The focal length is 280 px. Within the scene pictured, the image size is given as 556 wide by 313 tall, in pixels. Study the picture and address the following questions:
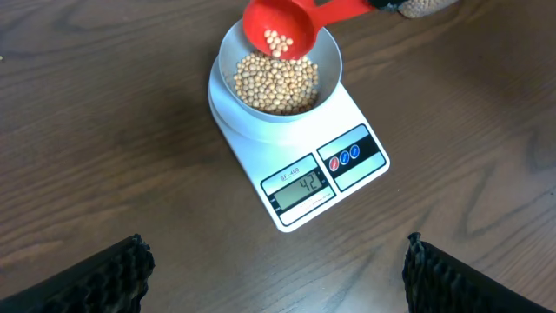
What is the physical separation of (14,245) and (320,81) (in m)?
0.358

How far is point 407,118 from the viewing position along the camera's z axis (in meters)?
0.363

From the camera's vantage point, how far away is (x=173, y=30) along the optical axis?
0.364 m

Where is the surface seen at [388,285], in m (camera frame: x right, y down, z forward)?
(0.119, 0.141, 0.307)

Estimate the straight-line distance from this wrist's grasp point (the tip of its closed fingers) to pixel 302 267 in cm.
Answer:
22.7

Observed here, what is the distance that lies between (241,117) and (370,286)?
0.228m

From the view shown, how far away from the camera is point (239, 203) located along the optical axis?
0.315m

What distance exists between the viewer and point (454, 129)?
14.43 inches

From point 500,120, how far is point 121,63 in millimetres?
500

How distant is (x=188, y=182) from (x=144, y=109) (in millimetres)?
103

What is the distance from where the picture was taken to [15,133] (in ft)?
1.020

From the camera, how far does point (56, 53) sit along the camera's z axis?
0.341 meters

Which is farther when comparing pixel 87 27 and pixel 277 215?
pixel 87 27

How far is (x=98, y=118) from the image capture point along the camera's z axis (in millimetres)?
324

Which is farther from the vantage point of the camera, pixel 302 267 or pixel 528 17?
pixel 528 17

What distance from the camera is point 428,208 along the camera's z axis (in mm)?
335

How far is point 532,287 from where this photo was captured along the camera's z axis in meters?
0.322

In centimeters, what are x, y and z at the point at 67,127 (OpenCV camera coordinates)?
(-24.3, -3.3, 31.8)

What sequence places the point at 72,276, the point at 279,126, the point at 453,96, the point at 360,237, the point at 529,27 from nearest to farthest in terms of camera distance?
the point at 72,276
the point at 279,126
the point at 360,237
the point at 453,96
the point at 529,27

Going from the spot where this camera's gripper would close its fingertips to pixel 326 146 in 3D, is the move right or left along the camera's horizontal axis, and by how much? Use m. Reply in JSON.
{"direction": "right", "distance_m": 0.053}

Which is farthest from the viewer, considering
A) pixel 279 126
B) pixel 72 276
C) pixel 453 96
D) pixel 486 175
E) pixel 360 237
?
pixel 453 96

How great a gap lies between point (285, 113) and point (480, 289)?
24.5 cm

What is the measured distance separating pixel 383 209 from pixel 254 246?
15.4cm

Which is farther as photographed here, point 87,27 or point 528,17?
point 528,17

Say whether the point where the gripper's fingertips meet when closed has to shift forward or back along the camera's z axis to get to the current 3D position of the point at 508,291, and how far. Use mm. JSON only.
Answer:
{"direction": "back", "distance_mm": 31}

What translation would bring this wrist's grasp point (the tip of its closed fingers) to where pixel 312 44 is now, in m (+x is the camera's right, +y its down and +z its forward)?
(0.028, -0.130, 0.148)

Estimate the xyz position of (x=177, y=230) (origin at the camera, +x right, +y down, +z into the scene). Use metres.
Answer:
(-0.110, 0.079, 0.301)
